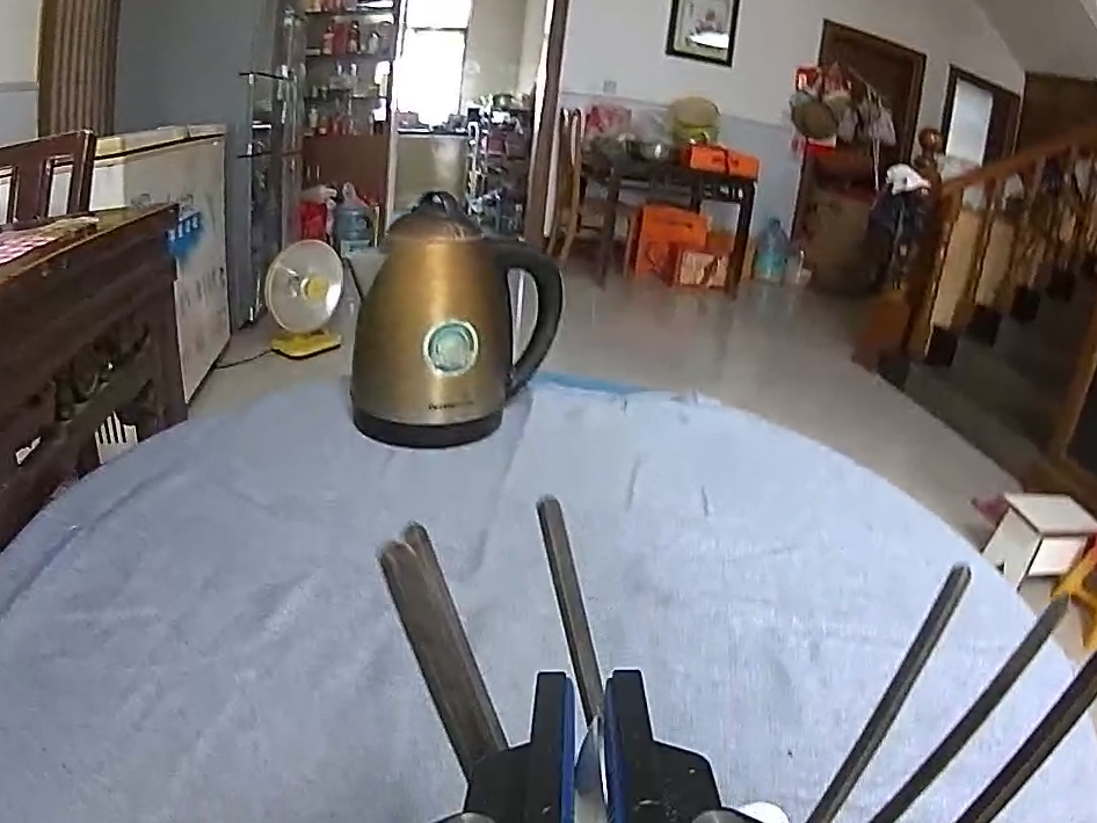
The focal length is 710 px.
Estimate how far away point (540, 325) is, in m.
0.731
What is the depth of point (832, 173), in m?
4.592
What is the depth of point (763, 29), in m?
3.968
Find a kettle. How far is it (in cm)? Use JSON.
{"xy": [438, 370], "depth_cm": 63.3}
